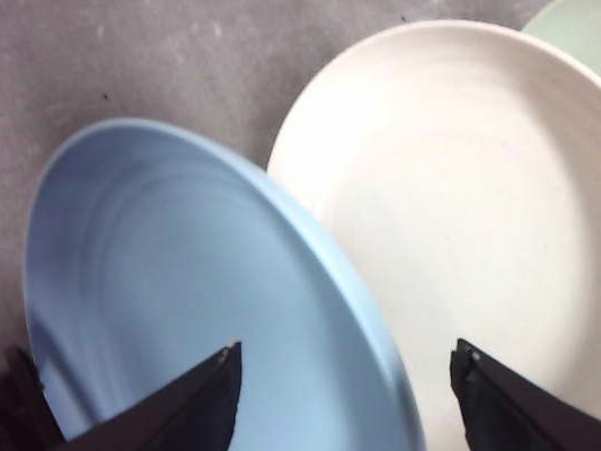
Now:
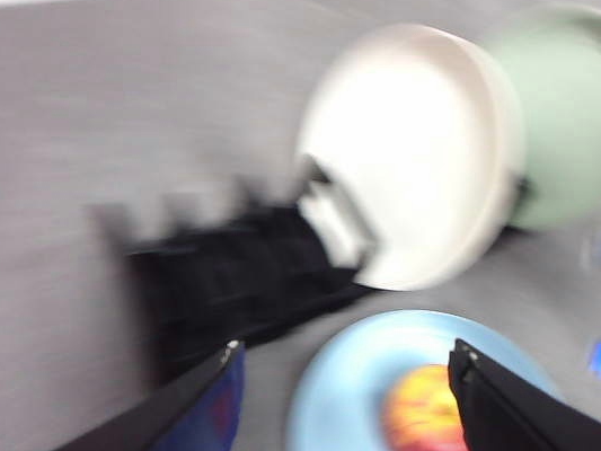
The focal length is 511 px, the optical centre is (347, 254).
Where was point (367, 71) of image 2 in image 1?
[390, 83]
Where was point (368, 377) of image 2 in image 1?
out of view
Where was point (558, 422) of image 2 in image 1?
on the gripper
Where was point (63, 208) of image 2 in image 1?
out of view
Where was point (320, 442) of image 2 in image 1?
out of view
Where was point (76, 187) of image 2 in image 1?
out of view
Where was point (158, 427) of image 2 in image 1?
on the gripper
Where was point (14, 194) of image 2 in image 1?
out of view
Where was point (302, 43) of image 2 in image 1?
out of view
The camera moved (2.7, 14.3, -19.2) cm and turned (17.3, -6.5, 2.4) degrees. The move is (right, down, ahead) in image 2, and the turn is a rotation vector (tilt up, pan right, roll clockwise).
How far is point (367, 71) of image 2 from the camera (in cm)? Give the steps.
In image 1: (390, 83)
Lens distortion: small
With the camera's turn undone = (390, 83) rotated by (-17.3, 6.5, -2.4) degrees = (442, 239)
Disparity in y = 239 - 71 = 168 px
Pixels from centre = 239 - 254 = -15 px
Depth = (focal length * move down - pixels from centre * move ahead) / disparity = (511 * 14.3 - (-15) * (-19.2)) / 168 = (7307.3 - 288) / 168 = 7019.3 / 168 = 41.8 cm
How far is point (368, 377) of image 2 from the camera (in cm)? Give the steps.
In image 1: out of view, so can't triangulate
Estimated depth: about 39.7 cm
